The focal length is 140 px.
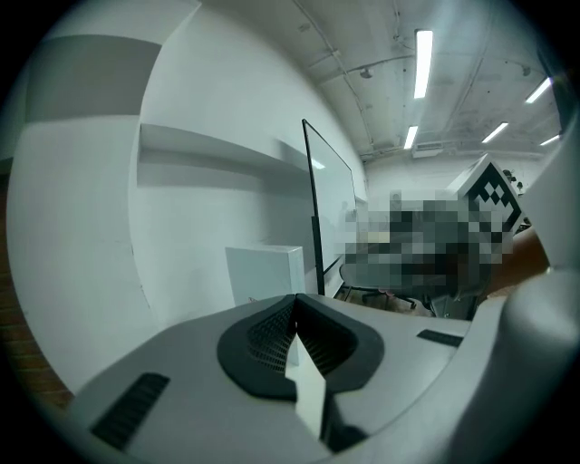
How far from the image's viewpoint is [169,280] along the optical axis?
15.36 inches

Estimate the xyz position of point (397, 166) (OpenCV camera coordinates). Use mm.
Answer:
(3468, -2096, 3552)

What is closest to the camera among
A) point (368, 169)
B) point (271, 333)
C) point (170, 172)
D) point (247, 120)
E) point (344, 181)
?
point (271, 333)

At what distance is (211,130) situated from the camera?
38.7cm

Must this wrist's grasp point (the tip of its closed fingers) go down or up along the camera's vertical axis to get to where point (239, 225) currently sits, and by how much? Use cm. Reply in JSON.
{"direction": "up", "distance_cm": 7.9}

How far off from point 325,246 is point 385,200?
4.38 meters

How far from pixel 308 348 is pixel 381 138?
175.05 inches

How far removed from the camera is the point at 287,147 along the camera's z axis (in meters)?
0.75

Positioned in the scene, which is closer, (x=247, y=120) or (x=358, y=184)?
(x=247, y=120)

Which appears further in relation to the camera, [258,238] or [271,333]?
[258,238]

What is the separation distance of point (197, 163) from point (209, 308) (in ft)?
2.07

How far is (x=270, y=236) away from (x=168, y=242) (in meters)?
0.54

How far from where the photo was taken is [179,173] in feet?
1.41

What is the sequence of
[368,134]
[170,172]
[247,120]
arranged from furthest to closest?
[368,134], [247,120], [170,172]

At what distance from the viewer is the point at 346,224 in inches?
45.33

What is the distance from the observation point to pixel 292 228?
3.310ft

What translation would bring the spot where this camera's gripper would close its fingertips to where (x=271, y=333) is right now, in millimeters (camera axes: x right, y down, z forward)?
(-20, 11, -37)

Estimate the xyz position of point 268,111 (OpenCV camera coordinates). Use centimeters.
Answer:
(-12.8, -68.3, 62.8)

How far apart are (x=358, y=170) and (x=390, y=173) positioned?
5.575ft

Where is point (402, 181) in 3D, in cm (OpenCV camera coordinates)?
(356.6, -155.7, 350.9)

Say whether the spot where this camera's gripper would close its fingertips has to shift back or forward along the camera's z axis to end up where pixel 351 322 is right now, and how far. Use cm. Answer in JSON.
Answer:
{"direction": "back", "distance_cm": 4.7}

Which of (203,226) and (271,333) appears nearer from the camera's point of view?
(271,333)

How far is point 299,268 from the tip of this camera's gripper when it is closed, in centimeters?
17.6

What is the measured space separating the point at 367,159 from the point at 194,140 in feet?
16.82

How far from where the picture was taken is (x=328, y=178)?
2.833 ft

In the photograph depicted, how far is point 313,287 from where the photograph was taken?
1220mm

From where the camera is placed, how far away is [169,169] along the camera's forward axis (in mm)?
393
